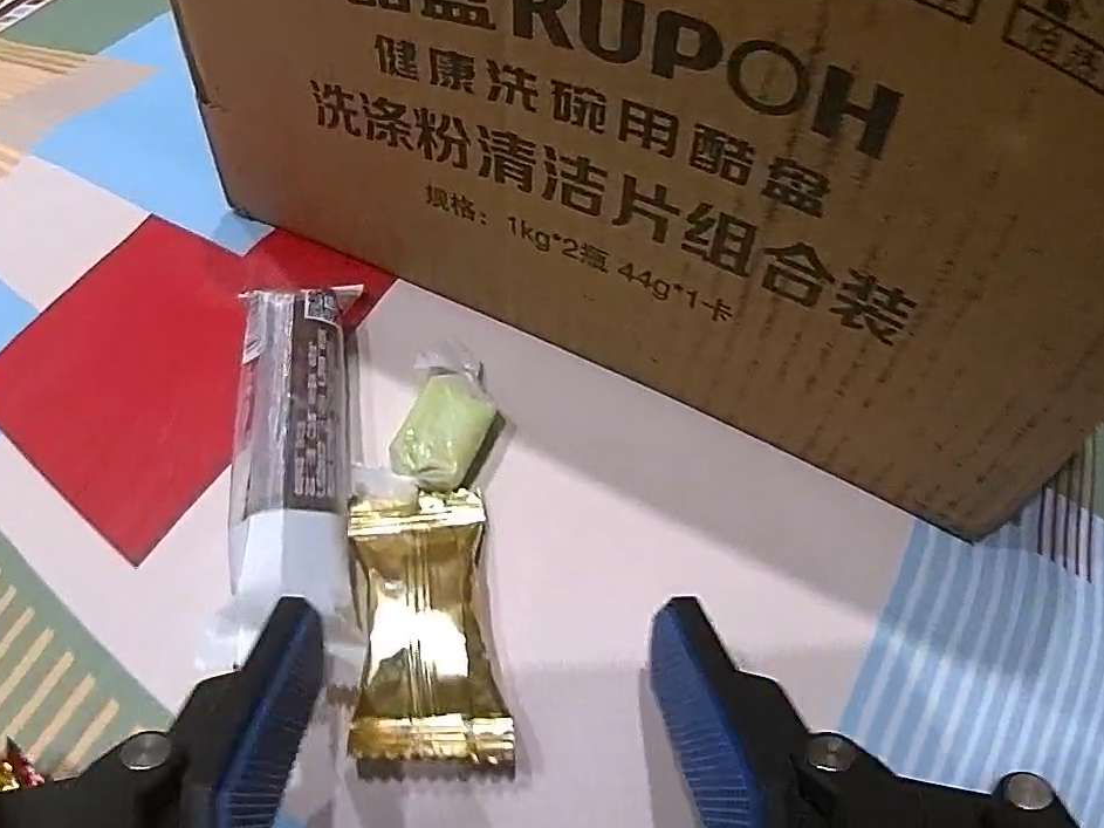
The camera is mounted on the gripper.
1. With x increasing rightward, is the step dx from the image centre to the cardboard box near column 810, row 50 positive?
yes
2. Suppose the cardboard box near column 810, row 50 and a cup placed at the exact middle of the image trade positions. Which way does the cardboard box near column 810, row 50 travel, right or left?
left
